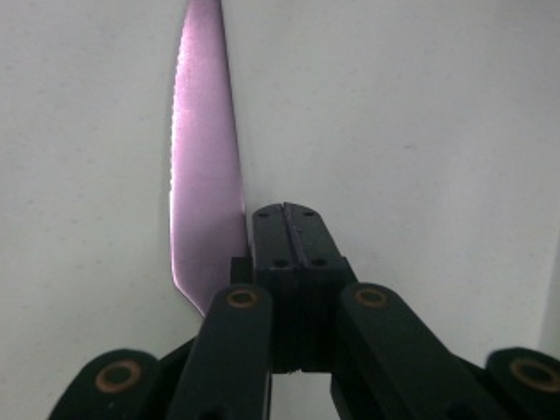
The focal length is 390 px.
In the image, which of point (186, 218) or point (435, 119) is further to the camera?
point (435, 119)

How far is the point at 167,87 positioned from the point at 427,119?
94mm

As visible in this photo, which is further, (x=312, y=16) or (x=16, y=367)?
(x=312, y=16)

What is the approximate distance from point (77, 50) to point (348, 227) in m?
0.10

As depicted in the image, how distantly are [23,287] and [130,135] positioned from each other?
52 mm

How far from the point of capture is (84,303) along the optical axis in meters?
0.10

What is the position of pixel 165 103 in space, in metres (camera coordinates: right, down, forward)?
(-0.036, -0.033, 0.117)

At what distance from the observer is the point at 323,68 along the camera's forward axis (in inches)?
5.30

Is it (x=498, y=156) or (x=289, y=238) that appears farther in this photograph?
(x=498, y=156)

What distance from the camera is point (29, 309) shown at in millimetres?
98

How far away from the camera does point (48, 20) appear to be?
110 mm

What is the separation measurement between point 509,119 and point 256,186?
11.6 centimetres

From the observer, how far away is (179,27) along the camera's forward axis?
0.12 metres

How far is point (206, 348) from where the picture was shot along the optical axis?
0.06 m

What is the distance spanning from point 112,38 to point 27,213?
0.193 feet

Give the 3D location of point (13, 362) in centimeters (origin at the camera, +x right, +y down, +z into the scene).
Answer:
(-7.0, 4.0, 9.6)

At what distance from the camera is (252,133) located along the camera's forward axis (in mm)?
124

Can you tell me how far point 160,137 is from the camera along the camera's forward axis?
0.379ft

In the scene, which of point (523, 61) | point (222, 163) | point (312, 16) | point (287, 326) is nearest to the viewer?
point (287, 326)

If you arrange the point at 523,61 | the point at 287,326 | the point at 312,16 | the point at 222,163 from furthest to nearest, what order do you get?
the point at 523,61, the point at 312,16, the point at 222,163, the point at 287,326

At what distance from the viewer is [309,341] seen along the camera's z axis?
0.08m

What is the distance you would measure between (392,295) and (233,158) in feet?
0.19

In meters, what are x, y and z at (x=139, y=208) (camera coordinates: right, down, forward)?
(-0.042, -0.001, 0.111)
